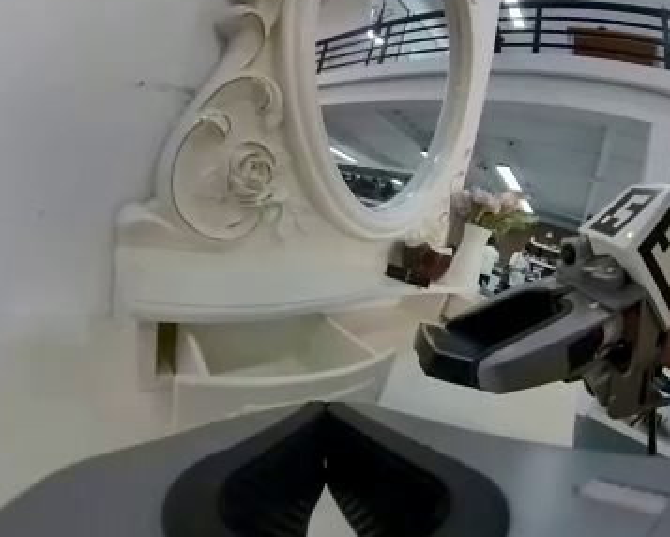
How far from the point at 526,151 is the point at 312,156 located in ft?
13.406

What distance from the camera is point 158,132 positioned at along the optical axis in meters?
0.245

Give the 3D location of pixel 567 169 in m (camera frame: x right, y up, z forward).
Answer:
(3.177, 1.326, 3.159)

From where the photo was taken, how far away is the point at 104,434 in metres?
0.140

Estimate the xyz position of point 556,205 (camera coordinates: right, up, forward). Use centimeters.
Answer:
(356.2, 99.7, 388.4)

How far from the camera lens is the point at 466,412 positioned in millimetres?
296

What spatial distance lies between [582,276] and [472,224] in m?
0.612

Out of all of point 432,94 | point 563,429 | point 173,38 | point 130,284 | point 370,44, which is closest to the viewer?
point 130,284

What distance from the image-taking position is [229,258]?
0.312m

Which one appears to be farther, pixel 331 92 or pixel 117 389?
pixel 331 92

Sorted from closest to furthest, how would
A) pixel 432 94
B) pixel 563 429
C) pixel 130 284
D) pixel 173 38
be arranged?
pixel 130 284 < pixel 173 38 < pixel 563 429 < pixel 432 94

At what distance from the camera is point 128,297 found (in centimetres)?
15.2

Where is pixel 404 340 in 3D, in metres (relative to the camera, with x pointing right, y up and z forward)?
(0.116, -0.120, 0.459)

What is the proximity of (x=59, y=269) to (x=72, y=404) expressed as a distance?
0.148 metres

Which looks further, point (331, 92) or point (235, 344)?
point (331, 92)

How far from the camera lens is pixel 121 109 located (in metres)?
0.212

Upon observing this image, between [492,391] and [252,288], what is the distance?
19.8cm

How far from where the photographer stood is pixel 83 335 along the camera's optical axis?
21.9 centimetres

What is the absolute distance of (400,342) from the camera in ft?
1.463

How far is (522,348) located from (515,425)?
221 millimetres

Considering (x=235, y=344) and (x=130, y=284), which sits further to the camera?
(x=235, y=344)

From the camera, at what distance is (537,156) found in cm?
320.5

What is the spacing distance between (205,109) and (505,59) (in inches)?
120.02
